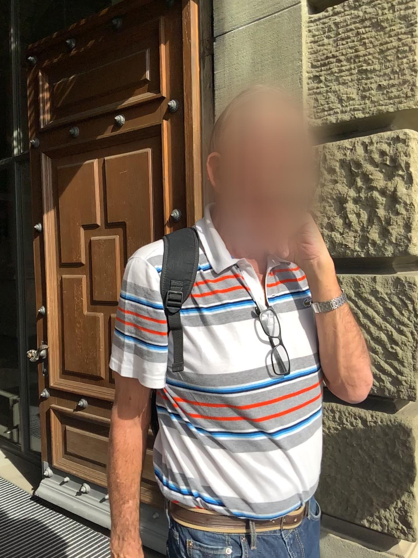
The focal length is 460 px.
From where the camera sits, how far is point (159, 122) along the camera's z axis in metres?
2.33

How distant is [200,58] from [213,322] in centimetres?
163

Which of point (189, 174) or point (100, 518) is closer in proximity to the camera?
point (189, 174)

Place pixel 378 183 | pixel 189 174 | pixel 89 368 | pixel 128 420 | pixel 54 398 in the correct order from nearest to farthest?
pixel 128 420, pixel 378 183, pixel 189 174, pixel 89 368, pixel 54 398

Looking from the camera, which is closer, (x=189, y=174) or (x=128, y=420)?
(x=128, y=420)

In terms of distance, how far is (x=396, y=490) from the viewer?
1657mm

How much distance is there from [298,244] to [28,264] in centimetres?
306

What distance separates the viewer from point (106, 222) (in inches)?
102

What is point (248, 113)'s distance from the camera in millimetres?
827

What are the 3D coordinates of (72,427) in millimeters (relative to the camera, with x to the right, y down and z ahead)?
(-829, 938, 2828)

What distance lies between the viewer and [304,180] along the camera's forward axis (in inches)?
72.5

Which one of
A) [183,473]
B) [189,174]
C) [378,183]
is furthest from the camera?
[189,174]

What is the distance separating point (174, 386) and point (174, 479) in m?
0.17

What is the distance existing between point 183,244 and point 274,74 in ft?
4.21

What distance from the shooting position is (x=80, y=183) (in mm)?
2697

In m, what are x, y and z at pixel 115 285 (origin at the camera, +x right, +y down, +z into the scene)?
(-0.51, 0.07, 2.55)

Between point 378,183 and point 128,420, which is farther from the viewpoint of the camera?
point 378,183

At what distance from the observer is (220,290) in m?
0.90

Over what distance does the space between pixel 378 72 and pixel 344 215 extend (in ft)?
1.70

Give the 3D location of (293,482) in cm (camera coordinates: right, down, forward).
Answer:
(15, 37, 83)

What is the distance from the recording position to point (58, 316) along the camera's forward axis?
2850mm

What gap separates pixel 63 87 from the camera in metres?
2.74

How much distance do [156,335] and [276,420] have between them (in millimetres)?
269
